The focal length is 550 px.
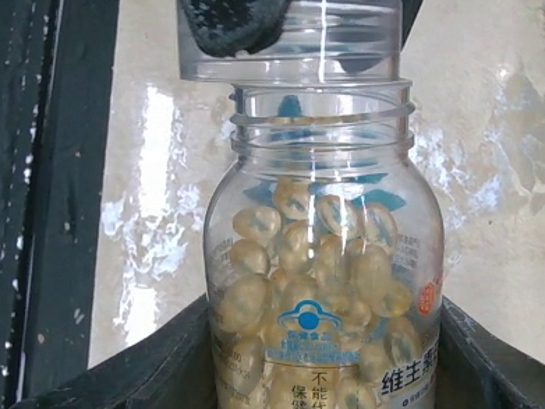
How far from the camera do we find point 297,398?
0.329 feet

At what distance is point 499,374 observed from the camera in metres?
0.08

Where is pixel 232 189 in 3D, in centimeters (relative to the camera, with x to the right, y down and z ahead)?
(-0.7, -0.3, 10.5)

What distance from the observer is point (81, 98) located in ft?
1.17

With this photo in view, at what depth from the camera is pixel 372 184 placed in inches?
3.85

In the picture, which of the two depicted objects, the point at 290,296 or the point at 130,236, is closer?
the point at 290,296

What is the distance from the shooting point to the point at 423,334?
104 millimetres

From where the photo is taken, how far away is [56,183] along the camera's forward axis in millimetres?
343

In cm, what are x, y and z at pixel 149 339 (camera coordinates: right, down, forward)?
(-2.3, 2.6, 10.7)

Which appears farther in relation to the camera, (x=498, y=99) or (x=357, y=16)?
(x=498, y=99)

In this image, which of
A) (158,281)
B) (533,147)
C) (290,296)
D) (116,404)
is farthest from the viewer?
(533,147)

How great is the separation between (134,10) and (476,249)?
266 millimetres

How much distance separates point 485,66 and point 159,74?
0.705ft

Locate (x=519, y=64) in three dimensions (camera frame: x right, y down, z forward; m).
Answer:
(0.169, -0.096, 0.364)

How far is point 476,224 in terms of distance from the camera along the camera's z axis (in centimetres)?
33.5

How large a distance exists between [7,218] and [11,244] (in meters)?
0.02

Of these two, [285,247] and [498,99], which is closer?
[285,247]

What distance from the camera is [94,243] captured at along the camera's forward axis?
1.098 ft

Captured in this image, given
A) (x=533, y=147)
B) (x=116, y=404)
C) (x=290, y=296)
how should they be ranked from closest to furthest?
(x=116, y=404) < (x=290, y=296) < (x=533, y=147)

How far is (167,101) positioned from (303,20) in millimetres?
277

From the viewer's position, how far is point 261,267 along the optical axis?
0.324ft

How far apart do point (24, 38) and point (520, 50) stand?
0.32 meters
